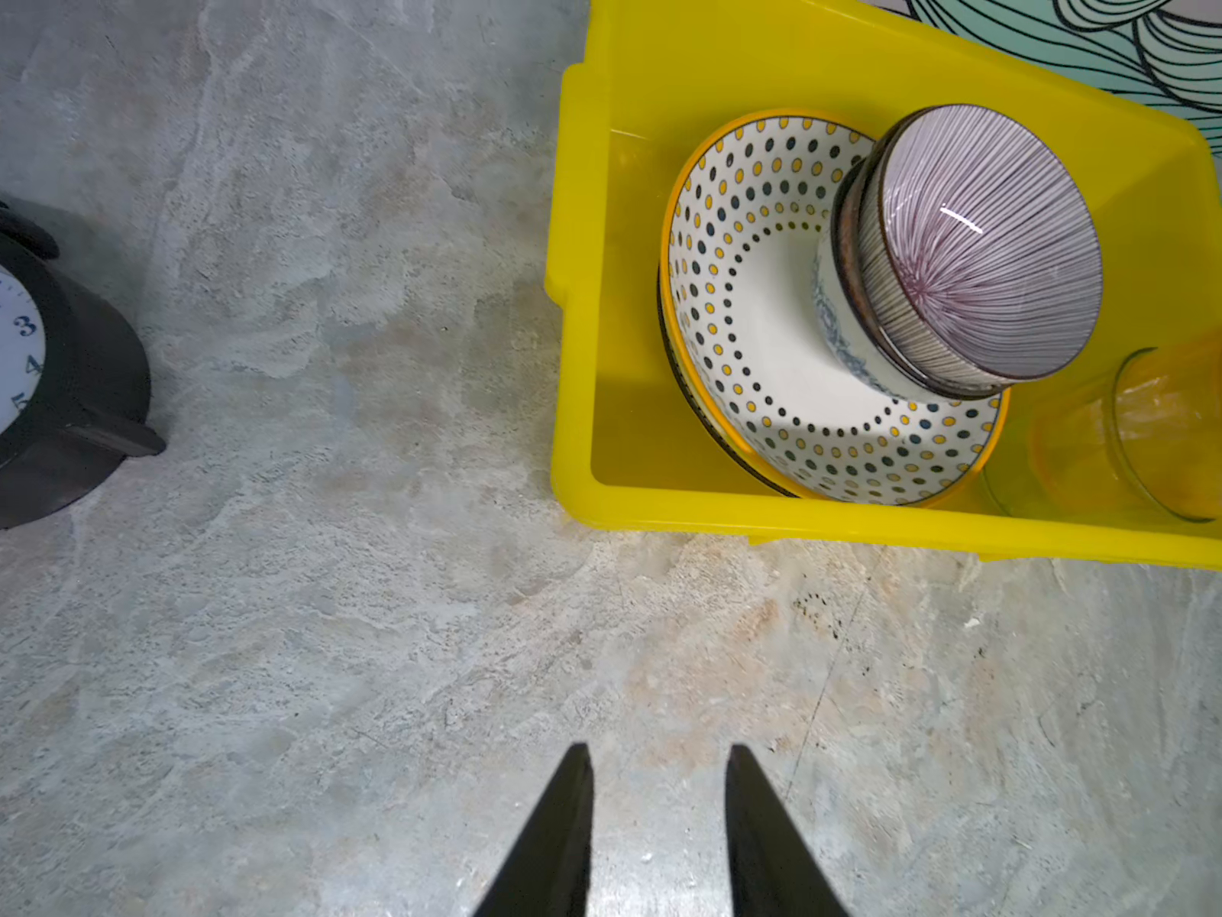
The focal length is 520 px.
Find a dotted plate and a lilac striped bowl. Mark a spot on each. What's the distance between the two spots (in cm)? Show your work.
Dotted plate: at (838, 441), depth: about 26.9 cm
Lilac striped bowl: at (981, 246), depth: about 24.9 cm
Offset in the image plane: about 10.7 cm
Depth offset = 26.9 - 24.9 = 2.0 cm
Straight-line distance = sqrt(offset in the image plane^2 + depth offset^2) = sqrt(10.7^2 + 2.0^2) = 10.9 cm
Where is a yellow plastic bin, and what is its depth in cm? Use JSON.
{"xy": [685, 65], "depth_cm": 26.6}
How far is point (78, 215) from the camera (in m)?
0.232
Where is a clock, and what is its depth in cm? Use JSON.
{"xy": [53, 335], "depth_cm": 18.7}
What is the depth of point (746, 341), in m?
0.264
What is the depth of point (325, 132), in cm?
26.8
